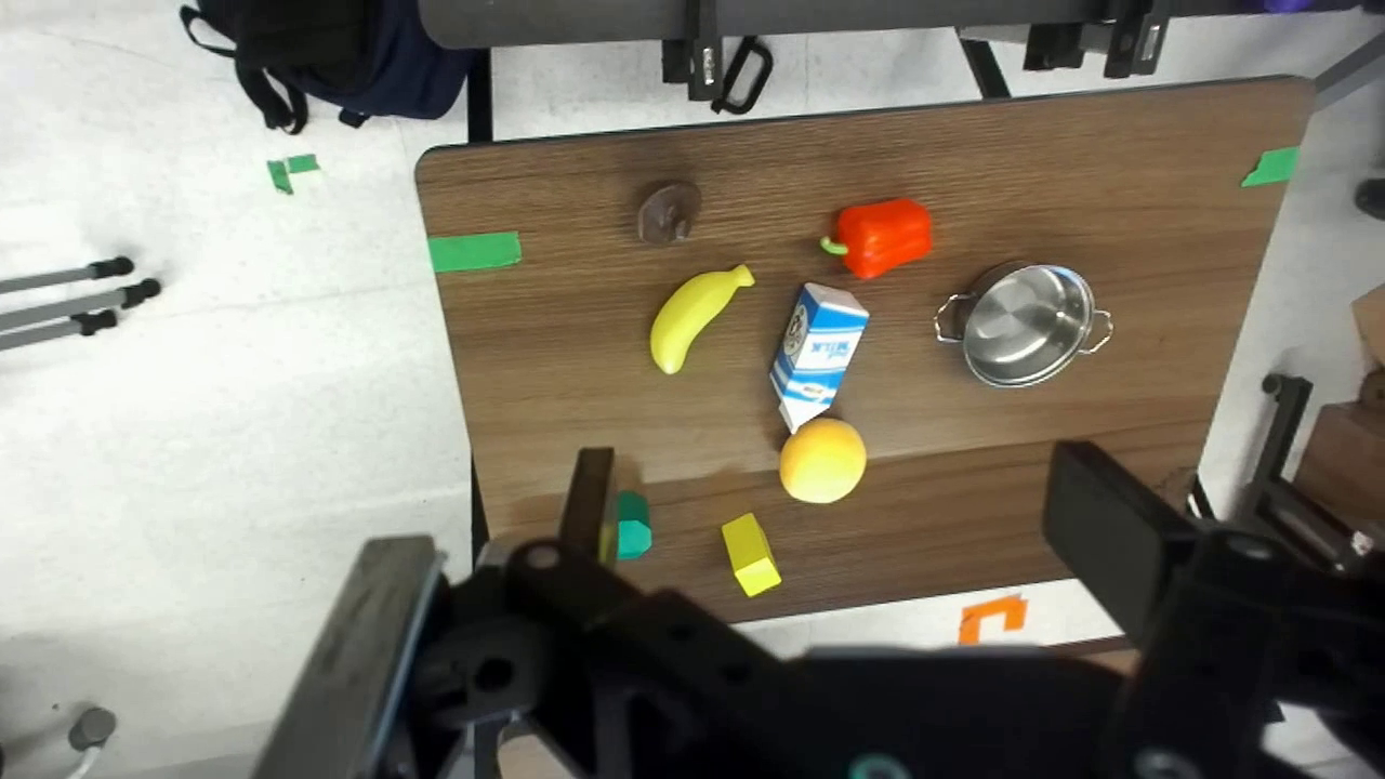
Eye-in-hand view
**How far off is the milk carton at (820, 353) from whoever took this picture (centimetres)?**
58.7 centimetres

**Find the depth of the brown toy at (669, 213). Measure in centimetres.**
54.2 centimetres

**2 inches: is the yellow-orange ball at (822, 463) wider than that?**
yes

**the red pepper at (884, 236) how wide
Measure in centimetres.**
5.0 centimetres

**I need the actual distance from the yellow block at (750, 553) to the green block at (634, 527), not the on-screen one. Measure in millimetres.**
102 millimetres

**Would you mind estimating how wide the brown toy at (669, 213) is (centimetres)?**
4.1 centimetres

